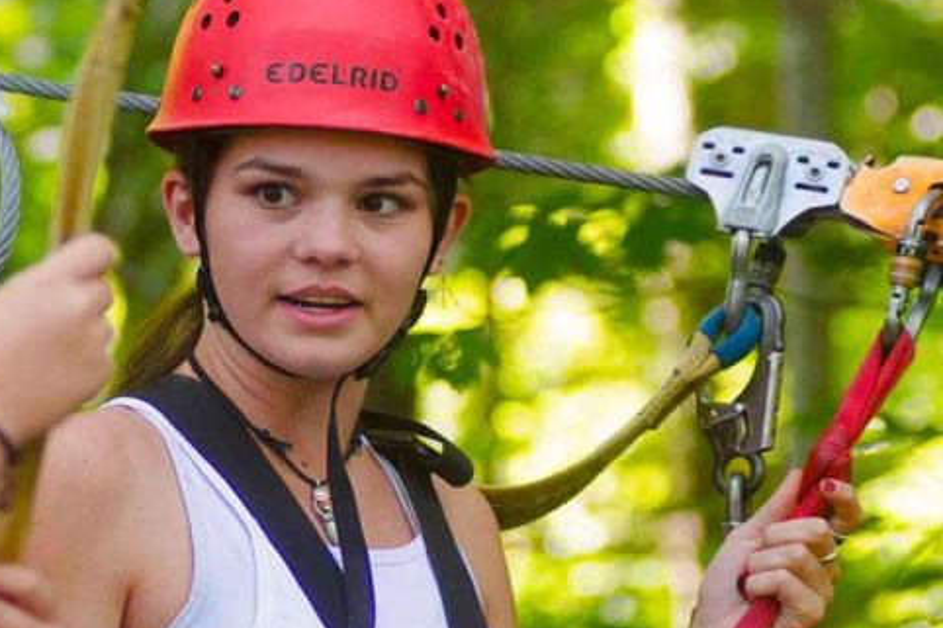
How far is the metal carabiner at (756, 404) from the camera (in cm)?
637.1
